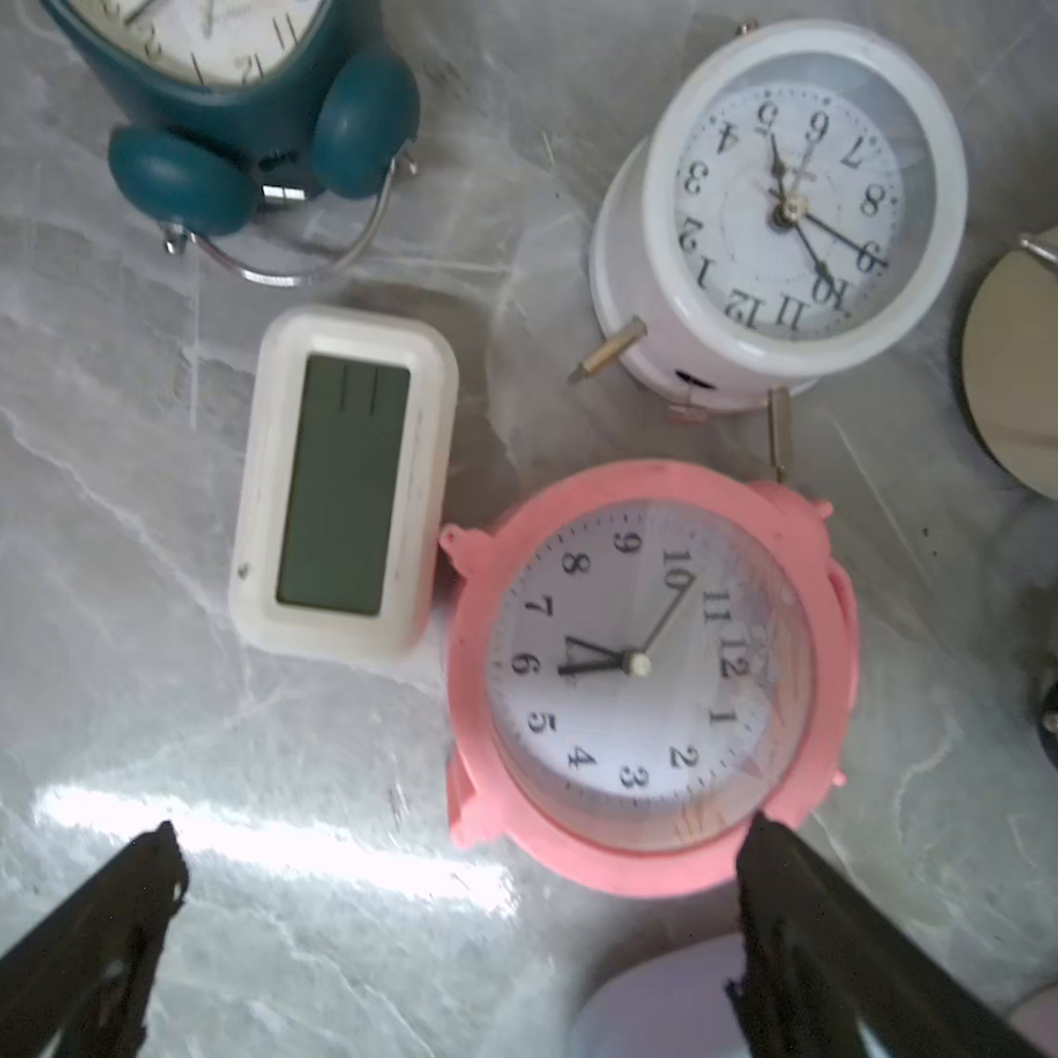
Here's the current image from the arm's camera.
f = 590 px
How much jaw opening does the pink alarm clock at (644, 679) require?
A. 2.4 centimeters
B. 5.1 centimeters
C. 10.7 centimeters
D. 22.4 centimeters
C. 10.7 centimeters
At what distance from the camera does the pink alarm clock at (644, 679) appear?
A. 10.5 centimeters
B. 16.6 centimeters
B. 16.6 centimeters
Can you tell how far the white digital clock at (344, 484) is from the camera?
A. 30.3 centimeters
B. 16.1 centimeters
B. 16.1 centimeters
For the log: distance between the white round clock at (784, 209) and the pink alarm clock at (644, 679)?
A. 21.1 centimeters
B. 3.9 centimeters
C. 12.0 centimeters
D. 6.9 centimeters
C. 12.0 centimeters
